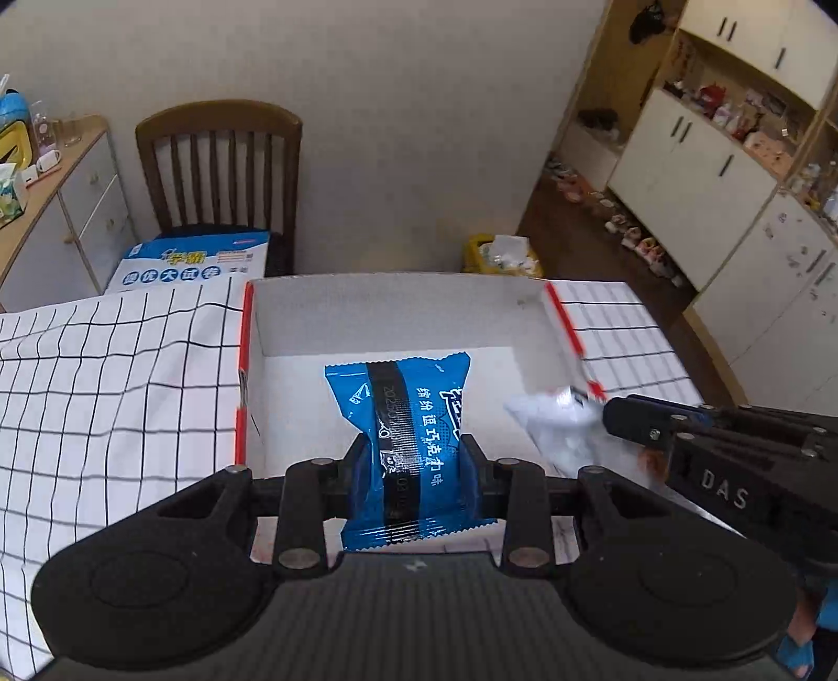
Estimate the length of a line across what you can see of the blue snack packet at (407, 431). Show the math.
Actual size ≈ 7.1 cm
Edges: (400, 360), (418, 538)
Size in pixels = √((418 - 400)² + (538 - 360)²) = 179 px
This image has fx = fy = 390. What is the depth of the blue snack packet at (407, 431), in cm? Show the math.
Distance = focal length × actual size / size in pixels = 390 × 7.1 / 179 = 15.5 cm
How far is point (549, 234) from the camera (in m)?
2.012
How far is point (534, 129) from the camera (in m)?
1.015
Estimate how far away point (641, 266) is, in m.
2.039
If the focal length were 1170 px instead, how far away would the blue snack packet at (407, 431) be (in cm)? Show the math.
Distance = focal length × actual size / size in pixels = 1170 × 7.1 / 179 = 46.4 cm
